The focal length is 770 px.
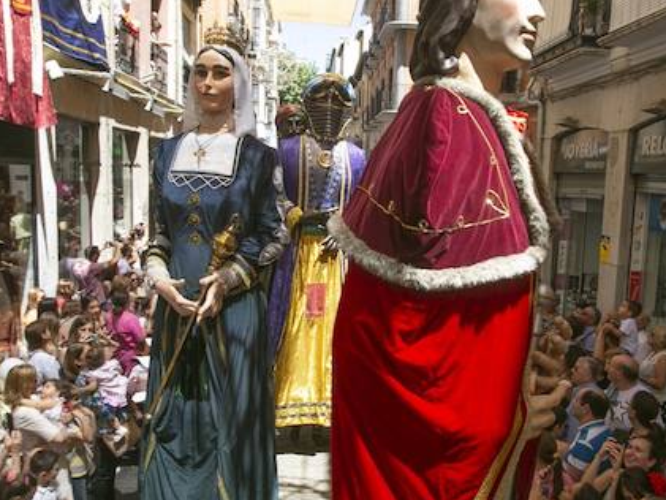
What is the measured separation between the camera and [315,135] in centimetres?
575

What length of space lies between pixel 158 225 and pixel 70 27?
7.31 metres

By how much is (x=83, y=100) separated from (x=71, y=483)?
8864mm

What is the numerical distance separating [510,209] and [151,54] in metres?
17.1

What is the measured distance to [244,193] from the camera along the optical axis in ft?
12.4

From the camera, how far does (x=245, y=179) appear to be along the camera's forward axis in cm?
380

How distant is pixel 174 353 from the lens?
3752 millimetres

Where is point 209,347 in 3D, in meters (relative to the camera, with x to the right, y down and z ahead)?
(-0.59, 0.47, 3.74)

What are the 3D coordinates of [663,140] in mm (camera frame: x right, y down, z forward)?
(3598, -1191, 8153)

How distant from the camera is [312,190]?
18.3 ft

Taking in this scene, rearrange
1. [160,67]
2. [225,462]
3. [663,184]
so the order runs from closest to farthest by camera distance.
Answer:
[225,462] < [663,184] < [160,67]

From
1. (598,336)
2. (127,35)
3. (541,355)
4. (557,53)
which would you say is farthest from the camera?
(127,35)

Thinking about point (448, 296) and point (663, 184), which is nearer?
point (448, 296)

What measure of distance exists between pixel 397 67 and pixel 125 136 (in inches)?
563

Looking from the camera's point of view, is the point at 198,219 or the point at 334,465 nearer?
the point at 334,465

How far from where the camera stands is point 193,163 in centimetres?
380

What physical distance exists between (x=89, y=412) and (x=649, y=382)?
4.00m

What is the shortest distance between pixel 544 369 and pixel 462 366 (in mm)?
537

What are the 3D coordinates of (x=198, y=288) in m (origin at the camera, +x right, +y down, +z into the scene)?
(-0.64, 0.19, 3.72)

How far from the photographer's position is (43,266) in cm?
1052

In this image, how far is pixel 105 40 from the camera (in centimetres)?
1220

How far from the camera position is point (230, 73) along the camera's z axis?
389 cm

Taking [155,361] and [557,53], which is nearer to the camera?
[155,361]
